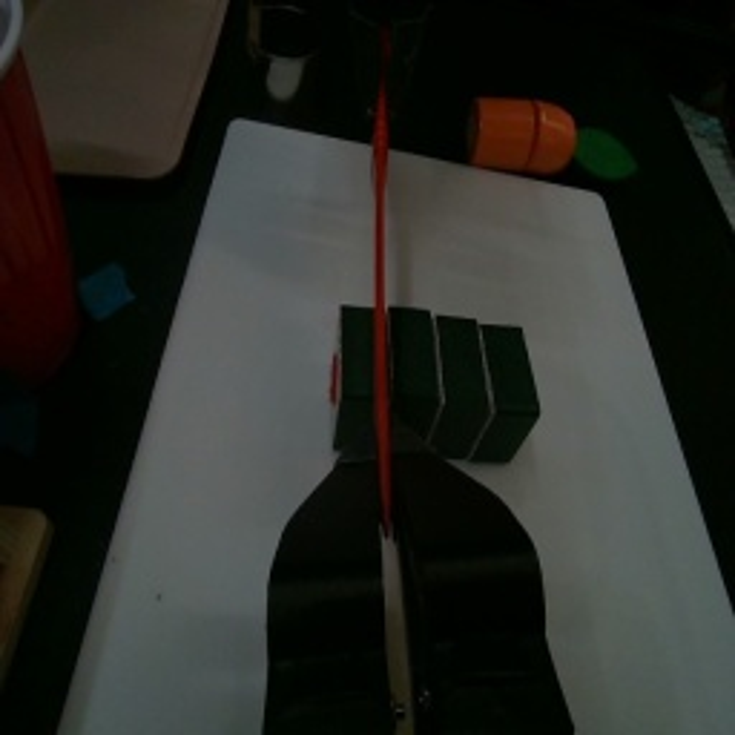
How far away from the viewer does the orange toy sit?
31.0 centimeters.
